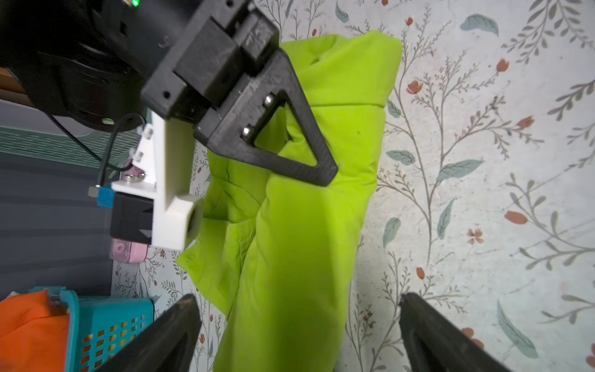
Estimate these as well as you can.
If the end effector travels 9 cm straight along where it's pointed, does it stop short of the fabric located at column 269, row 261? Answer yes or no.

no

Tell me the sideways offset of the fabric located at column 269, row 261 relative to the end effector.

left by 1.8 cm

